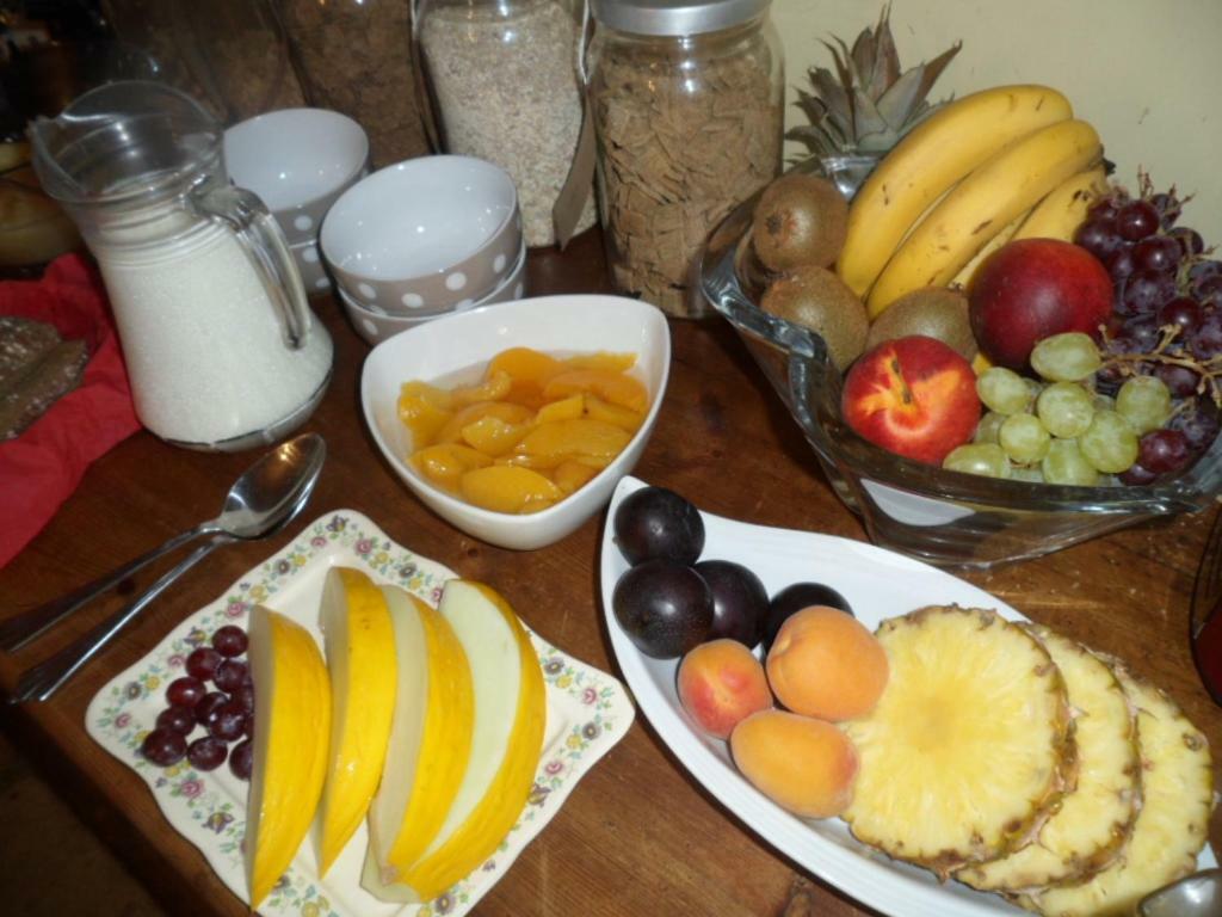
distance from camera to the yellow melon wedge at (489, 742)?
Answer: 19.2 inches.
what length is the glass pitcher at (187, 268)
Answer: 8.6 inches.
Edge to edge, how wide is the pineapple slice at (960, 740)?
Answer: 4.3 inches.
